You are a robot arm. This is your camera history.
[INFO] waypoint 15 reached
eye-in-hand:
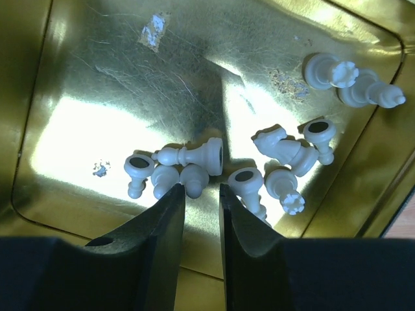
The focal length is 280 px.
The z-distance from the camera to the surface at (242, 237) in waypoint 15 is 7.7 cm.
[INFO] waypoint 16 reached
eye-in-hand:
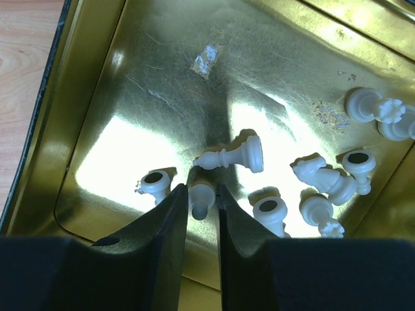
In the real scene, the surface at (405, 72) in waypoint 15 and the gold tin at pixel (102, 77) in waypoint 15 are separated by 15.1 cm, point to point.
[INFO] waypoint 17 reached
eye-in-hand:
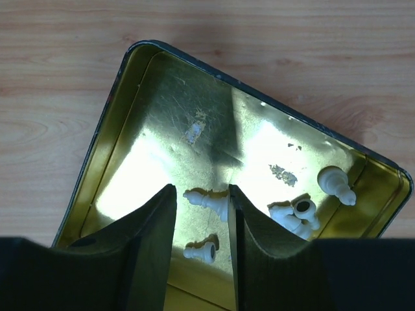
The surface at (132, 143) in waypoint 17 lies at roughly 20.3 cm from the camera.
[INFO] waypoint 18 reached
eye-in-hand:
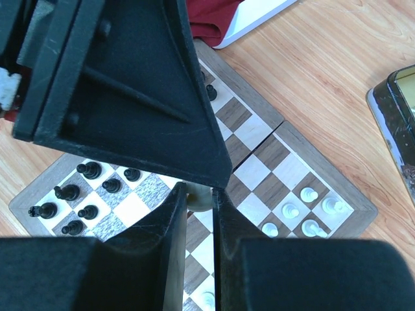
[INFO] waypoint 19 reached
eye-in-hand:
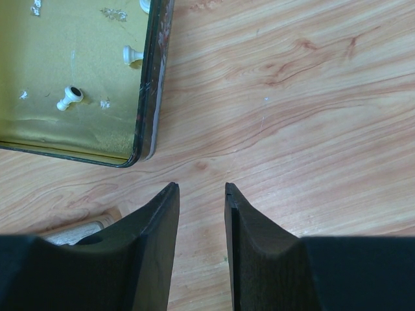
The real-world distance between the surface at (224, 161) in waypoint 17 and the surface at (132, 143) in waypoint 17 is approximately 6.8 cm.
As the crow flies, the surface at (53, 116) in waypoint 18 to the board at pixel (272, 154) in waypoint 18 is 25.4 cm.
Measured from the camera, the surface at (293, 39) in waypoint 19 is 23.9 cm away.
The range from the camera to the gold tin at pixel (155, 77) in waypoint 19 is 21.7 cm.
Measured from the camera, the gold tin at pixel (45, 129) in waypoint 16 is 11.0 cm away.
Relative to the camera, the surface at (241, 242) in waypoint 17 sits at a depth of 8.5 cm.
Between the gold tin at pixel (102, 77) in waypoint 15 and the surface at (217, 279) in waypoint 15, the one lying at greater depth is the surface at (217, 279) in waypoint 15.
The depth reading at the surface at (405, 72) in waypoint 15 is 13.6 cm.
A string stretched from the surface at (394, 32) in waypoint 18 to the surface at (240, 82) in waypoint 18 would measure 22.0 cm.
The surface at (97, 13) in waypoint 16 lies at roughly 11.4 cm from the camera.
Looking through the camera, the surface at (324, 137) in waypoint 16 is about 15.0 cm away.
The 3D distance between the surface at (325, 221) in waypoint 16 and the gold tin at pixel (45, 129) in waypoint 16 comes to 13.5 cm.
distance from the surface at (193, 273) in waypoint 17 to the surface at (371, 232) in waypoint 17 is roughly 13.9 cm
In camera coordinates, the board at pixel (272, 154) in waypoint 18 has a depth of 30.5 cm.
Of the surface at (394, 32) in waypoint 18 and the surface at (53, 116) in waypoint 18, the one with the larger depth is the surface at (394, 32) in waypoint 18.
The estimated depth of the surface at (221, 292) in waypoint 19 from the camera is 25.8 cm.
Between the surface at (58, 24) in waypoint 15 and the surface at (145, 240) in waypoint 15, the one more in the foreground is the surface at (145, 240) in waypoint 15.
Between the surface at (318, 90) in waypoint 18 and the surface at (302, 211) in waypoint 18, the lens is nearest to the surface at (302, 211) in waypoint 18.
